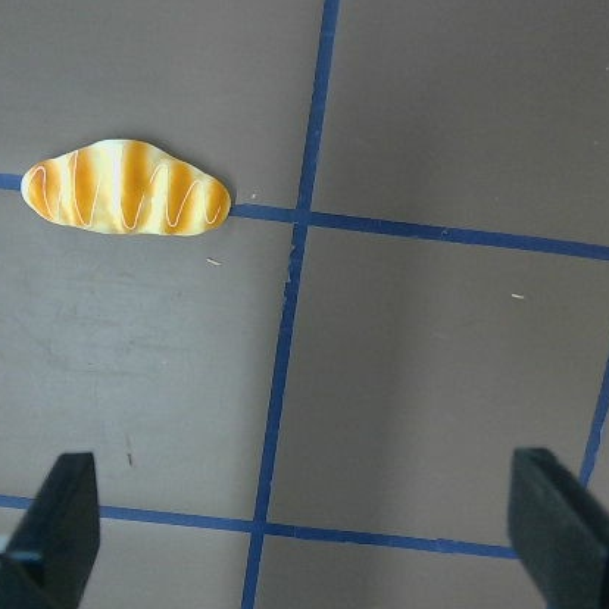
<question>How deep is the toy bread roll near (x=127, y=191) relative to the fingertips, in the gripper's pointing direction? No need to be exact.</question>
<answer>roughly 0.29 m</answer>
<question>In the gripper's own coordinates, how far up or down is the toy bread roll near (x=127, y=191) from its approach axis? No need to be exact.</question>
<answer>up by 0.05 m</answer>
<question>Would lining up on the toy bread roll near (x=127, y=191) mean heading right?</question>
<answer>no</answer>
